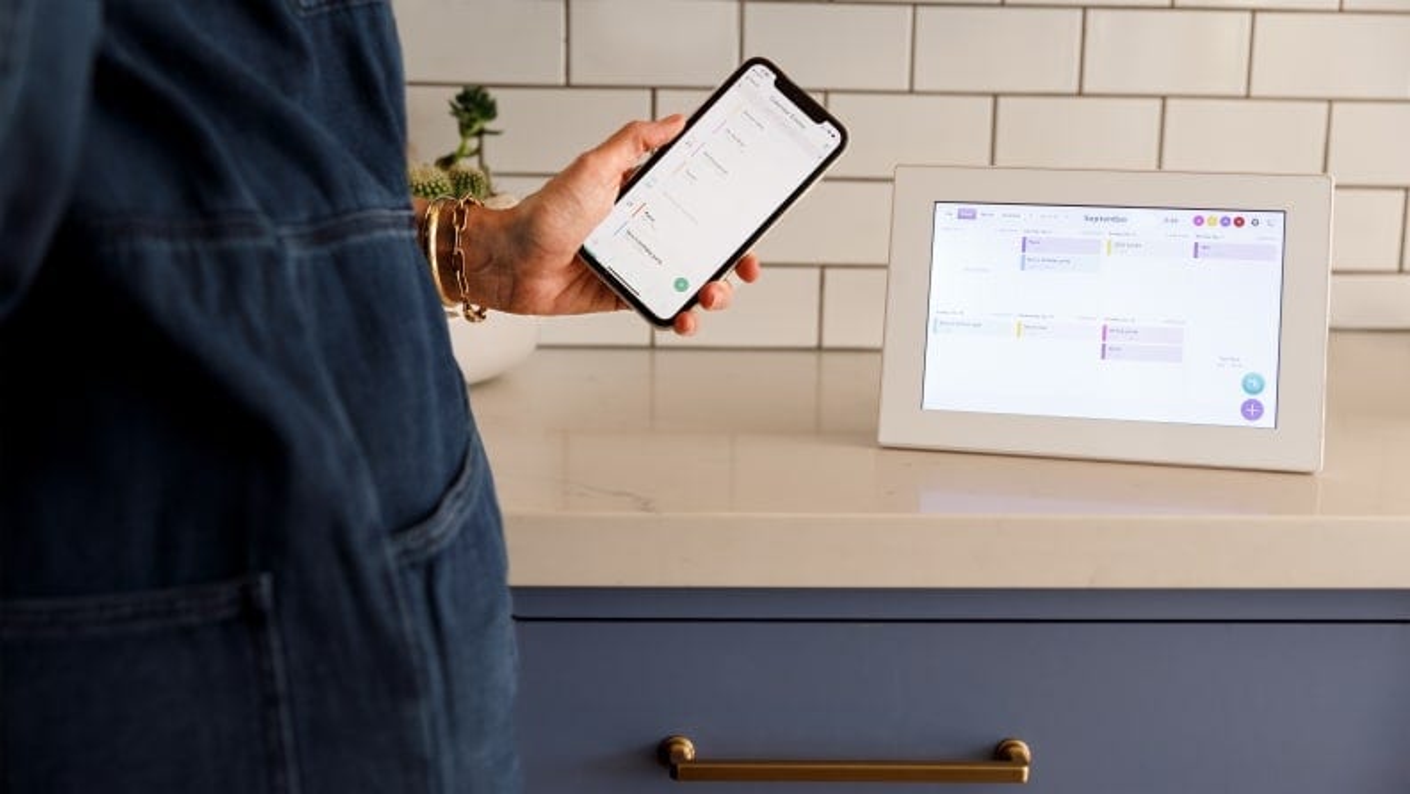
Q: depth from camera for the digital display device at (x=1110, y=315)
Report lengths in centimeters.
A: Approximately 128.4 cm.
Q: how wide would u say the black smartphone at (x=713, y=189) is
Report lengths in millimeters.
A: Approximately 70 mm.
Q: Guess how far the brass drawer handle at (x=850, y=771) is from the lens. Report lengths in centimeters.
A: Approximately 120.7 cm.
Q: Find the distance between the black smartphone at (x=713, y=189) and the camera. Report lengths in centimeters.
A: Approximately 128.5 cm.
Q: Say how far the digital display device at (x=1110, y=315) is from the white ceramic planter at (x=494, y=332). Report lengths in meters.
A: Approximately 0.374 m.
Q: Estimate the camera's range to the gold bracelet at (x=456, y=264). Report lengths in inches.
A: Approximately 49.1 in.
